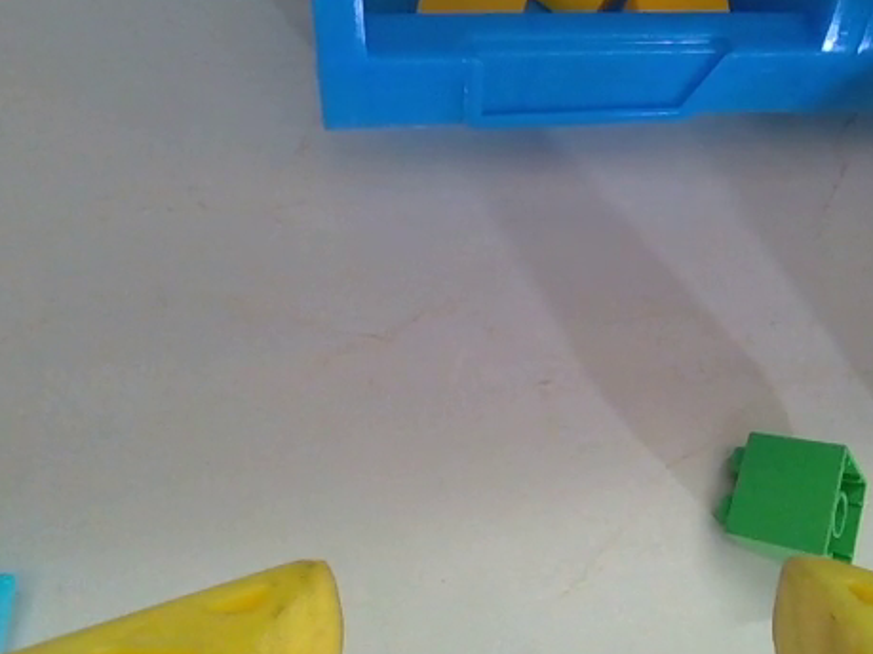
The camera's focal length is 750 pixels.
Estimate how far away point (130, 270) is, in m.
0.21
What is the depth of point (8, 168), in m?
0.21
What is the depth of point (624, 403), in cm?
23.0
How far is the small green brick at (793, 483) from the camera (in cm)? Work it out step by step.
Physical size ≈ 3.3 cm
Endpoints: (783, 553), (800, 438)
Size in the image = √((800 - 783)² + (553 - 438)²) = 116 px
Depth = focal length × physical size / size in the image = 750 × 3.3 / 116 = 21.3 cm
